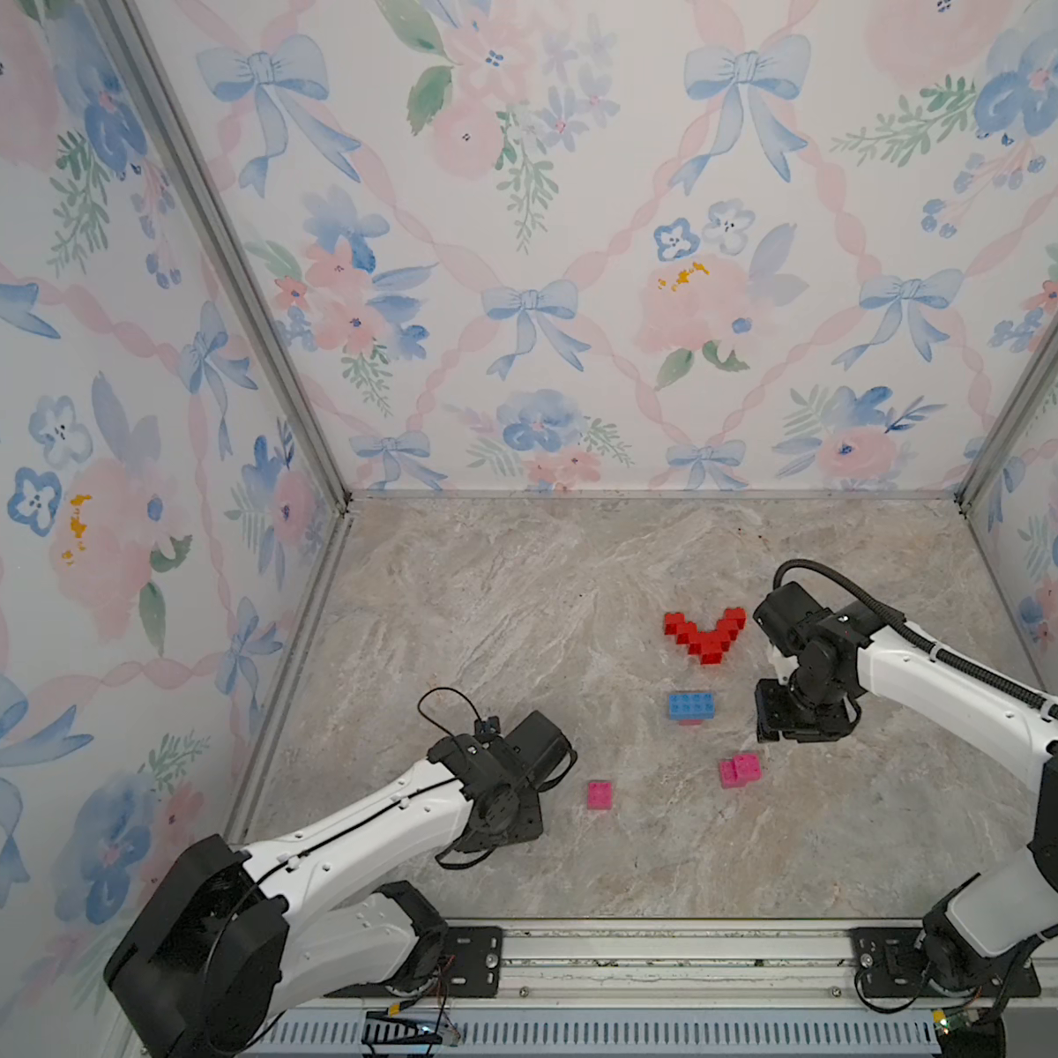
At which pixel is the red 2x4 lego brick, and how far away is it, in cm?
(701, 641), 100.9 cm
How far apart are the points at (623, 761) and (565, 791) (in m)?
0.090
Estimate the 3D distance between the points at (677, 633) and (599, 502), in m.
0.332
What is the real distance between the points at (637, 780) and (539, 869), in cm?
16.9
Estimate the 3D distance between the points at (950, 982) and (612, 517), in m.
0.815
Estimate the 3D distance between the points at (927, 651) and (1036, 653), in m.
0.663
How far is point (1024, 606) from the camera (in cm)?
111.3
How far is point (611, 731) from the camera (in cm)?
93.9
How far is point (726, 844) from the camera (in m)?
0.845
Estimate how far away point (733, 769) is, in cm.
87.6
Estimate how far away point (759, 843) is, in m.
0.846
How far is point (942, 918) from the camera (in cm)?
66.6
